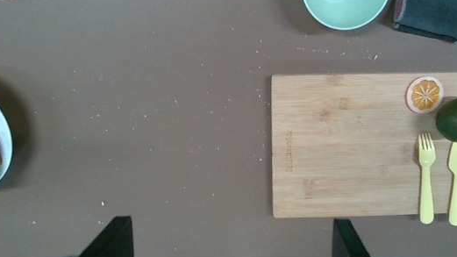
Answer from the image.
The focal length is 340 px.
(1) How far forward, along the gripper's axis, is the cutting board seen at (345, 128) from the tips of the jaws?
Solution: 14.2 inches
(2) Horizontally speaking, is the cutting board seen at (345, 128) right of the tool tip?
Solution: yes
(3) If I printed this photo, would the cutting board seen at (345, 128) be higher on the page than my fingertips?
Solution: yes
